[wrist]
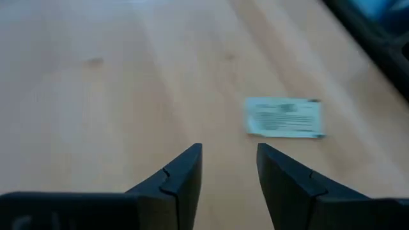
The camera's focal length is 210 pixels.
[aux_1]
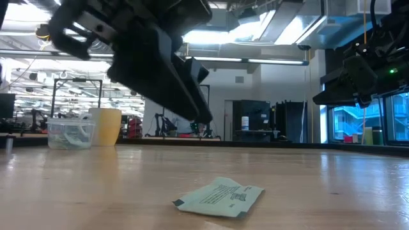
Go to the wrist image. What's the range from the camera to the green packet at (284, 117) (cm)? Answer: ~17.3cm.
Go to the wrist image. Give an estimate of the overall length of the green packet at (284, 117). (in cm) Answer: ~6.5cm.
